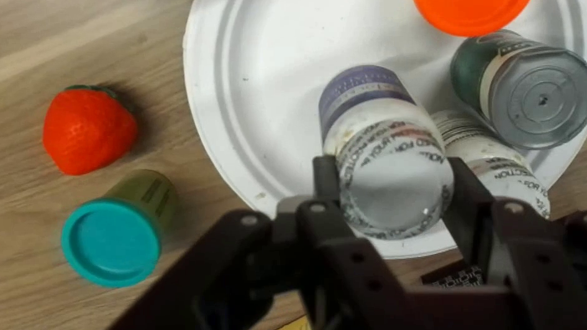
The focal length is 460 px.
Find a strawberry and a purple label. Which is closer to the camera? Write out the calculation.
Strawberry: at (90, 132), depth ≈ 23.1 cm
Purple label: at (366, 82), depth ≈ 18.6 cm
Depths: 18.6 < 23.1
Closer: purple label
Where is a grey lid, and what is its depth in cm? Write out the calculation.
Pixel: (543, 92)
Edge pixels: (542, 47), (542, 148)
Span in the image = 148 - 47 = 101 px
Actual span ≈ 4.4 cm
Distance from the camera = focal length · actual span / span in the image = 460 · 4.4 / 101 = 20.0 cm
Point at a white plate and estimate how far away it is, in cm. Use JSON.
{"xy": [305, 13], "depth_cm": 24.5}
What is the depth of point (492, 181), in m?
0.19
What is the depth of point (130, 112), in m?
0.27
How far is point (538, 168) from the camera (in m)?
0.25
